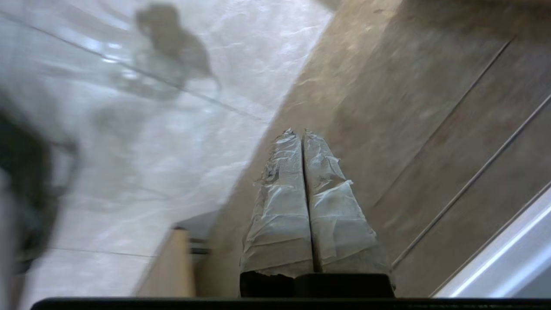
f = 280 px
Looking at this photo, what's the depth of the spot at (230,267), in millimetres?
Roughly 801 millimetres.
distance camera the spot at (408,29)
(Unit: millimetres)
Roughly 510 millimetres.
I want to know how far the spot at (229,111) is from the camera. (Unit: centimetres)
Roughly 74.6 centimetres.
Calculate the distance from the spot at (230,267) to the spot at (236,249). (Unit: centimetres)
Roughly 5.7 centimetres.
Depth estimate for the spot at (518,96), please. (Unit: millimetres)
Roughly 345 millimetres.
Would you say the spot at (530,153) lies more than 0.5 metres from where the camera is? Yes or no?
No.
